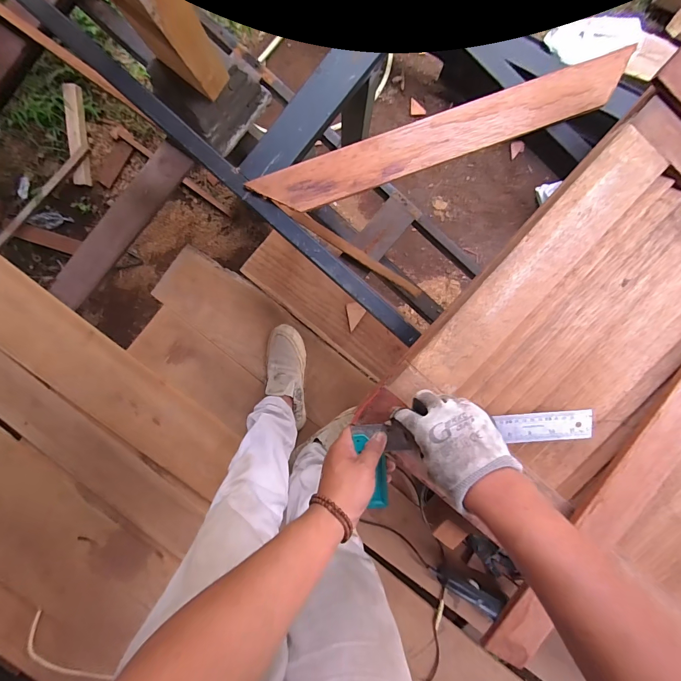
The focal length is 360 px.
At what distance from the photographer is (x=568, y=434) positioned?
45.7 centimetres

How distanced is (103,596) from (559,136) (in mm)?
1551

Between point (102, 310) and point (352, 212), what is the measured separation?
1.281m

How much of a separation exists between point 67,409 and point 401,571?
1.034 m

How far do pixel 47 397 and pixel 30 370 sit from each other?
0.085m

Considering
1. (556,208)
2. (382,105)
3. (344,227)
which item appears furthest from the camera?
(382,105)

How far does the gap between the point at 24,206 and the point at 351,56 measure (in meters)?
1.786

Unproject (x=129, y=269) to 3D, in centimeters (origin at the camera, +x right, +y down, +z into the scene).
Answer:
(-97.5, -33.0, 165.4)

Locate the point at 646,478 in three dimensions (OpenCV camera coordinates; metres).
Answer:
(0.392, 0.177, 0.459)

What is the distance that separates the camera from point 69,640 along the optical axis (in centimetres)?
104.5

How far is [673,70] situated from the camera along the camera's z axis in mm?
387

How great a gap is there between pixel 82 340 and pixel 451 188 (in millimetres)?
1467

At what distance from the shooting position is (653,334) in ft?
1.506

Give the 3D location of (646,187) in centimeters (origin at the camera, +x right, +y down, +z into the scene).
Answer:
(35.9, -17.9, 41.9)

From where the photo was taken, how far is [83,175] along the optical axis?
1555 millimetres

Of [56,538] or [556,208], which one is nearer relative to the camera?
[556,208]

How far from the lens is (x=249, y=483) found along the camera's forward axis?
63.4 cm

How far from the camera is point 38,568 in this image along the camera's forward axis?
1.042 metres

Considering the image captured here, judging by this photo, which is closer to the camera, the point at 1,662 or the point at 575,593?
the point at 575,593

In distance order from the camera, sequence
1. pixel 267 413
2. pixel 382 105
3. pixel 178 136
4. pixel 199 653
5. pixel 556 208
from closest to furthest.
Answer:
pixel 199 653 → pixel 556 208 → pixel 178 136 → pixel 267 413 → pixel 382 105

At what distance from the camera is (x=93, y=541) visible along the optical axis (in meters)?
1.037

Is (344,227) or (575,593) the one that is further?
(344,227)

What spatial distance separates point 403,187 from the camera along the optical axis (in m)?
1.571
